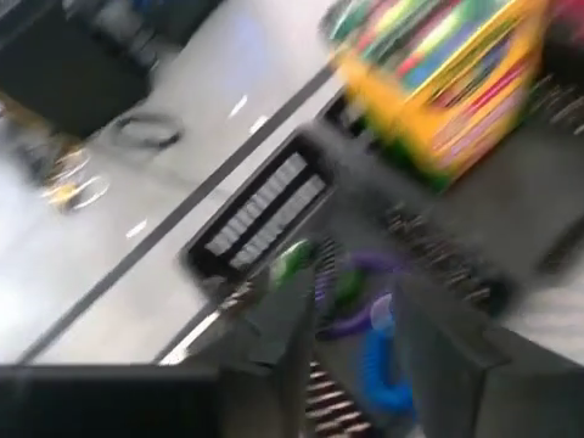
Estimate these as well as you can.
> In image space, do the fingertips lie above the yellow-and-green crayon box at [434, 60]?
No.
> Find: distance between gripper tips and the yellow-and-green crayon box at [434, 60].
Something like 10.9 centimeters.
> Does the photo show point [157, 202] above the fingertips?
Yes.
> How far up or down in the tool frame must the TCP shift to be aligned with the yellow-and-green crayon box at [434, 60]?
Go 6.3 centimeters up.
